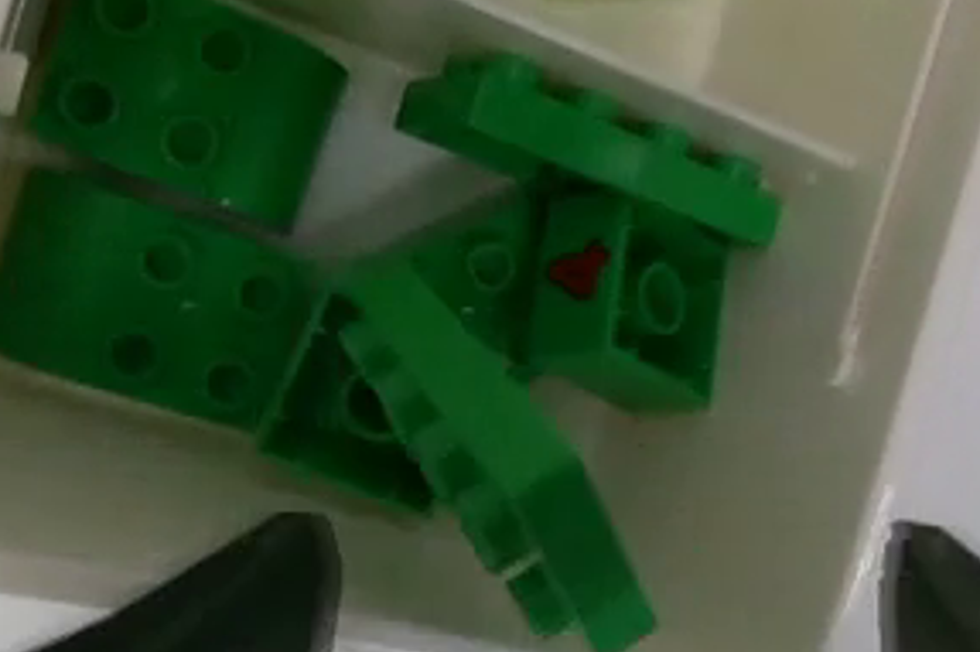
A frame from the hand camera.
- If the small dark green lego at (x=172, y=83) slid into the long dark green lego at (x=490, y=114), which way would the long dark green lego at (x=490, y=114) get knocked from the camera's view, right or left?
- right
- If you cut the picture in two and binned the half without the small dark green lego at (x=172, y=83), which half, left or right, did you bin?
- right
